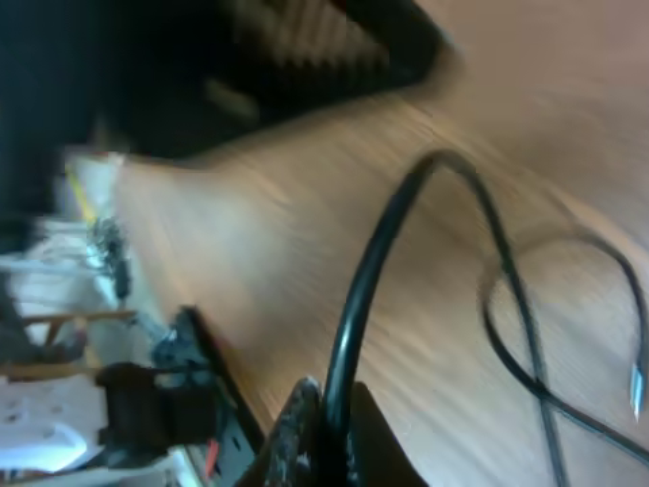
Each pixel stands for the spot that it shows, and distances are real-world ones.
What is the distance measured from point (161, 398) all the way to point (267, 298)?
0.484 feet

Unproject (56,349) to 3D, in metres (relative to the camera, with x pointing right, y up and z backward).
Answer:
(-1.183, -0.469, -1.976)

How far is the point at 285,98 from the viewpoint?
114 millimetres

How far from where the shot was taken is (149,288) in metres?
0.678

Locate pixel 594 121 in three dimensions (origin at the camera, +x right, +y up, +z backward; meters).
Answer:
(0.199, 0.090, -0.313)

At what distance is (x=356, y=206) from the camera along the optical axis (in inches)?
17.51

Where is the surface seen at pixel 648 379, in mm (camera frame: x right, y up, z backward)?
(204, -85, -265)

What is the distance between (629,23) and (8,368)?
6.433 feet

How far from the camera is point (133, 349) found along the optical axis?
2305 millimetres

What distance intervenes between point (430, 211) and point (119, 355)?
2.265 metres

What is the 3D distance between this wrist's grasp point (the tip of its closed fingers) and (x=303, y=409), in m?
0.020

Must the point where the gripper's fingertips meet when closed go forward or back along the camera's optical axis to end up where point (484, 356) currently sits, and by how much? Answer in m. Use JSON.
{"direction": "forward", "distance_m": 0.239}

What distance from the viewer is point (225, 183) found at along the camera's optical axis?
600mm

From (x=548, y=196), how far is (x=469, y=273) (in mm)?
84

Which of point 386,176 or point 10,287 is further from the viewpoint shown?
point 10,287

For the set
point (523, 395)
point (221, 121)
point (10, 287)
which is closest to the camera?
point (221, 121)

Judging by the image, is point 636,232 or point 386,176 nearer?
point 636,232

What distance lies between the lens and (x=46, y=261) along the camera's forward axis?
3.162 meters

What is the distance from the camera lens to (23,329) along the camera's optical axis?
5.636 feet

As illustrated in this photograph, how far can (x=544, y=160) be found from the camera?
0.331 metres

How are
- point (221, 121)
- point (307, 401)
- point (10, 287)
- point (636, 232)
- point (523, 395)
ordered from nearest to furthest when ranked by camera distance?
point (307, 401) → point (221, 121) → point (636, 232) → point (523, 395) → point (10, 287)

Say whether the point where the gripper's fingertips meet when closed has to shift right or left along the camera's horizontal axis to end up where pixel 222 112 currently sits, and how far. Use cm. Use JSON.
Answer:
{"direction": "left", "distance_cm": 2.8}

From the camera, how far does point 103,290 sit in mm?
2629

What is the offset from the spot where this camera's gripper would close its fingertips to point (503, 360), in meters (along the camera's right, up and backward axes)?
(0.131, -0.053, -0.229)

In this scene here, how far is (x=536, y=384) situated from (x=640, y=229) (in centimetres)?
12.8

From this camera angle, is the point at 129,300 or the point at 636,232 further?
the point at 129,300

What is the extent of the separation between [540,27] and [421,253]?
212 millimetres
